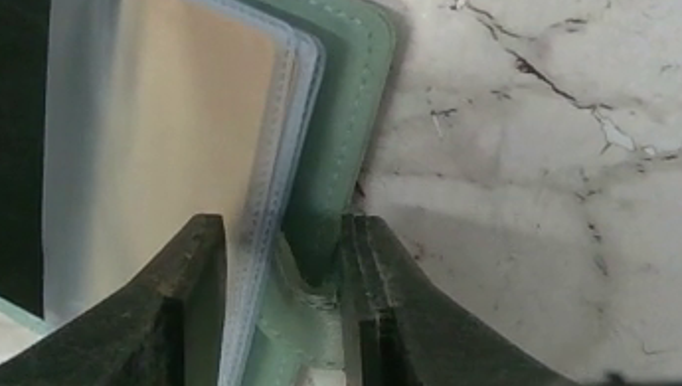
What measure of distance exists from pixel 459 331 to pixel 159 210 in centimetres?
8.7

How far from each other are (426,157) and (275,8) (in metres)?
0.04

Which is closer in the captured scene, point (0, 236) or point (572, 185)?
point (572, 185)

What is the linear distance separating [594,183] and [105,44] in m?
0.09

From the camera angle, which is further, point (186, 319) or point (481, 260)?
point (481, 260)

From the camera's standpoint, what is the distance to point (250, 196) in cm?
15.8

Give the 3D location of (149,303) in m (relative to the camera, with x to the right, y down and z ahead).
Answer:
(-0.022, 0.013, 0.100)

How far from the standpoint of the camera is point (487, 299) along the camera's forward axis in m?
0.15

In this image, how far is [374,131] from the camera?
14.9 centimetres

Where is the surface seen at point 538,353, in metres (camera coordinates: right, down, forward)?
(0.035, 0.028, 0.155)

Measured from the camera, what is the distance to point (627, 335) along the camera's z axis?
147 mm

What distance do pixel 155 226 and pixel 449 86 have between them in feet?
0.21

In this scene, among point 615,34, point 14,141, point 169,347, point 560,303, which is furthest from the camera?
point 14,141

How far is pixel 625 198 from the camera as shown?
5.45 inches

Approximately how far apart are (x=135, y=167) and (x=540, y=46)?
79 millimetres

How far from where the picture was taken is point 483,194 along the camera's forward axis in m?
0.15

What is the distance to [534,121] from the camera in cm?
14.0

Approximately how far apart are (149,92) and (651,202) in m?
0.09

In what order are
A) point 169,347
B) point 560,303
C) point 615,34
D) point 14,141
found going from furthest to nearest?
point 14,141
point 560,303
point 615,34
point 169,347

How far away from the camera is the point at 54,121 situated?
0.17 meters

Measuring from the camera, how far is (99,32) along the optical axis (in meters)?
0.16

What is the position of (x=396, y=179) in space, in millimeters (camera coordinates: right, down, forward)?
(10, -3, 153)

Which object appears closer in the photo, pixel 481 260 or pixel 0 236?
pixel 481 260
